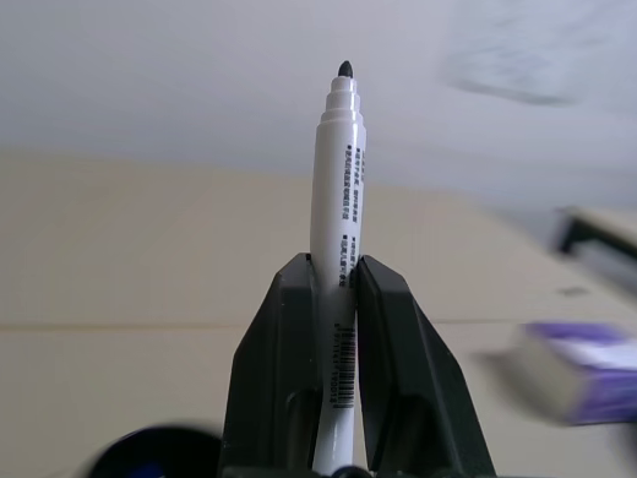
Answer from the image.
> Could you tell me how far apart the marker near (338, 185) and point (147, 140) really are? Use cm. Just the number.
86.3
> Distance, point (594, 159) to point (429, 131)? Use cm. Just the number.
48.4
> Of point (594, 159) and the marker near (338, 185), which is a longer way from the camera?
point (594, 159)
